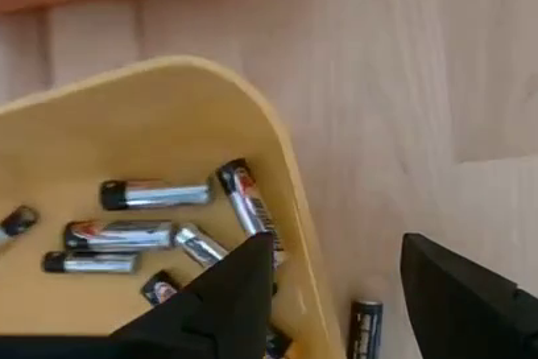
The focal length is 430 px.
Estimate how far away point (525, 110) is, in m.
0.19
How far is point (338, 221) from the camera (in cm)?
19.3
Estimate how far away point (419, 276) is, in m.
0.09
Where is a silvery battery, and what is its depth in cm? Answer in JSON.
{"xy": [144, 235], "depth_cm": 18.6}
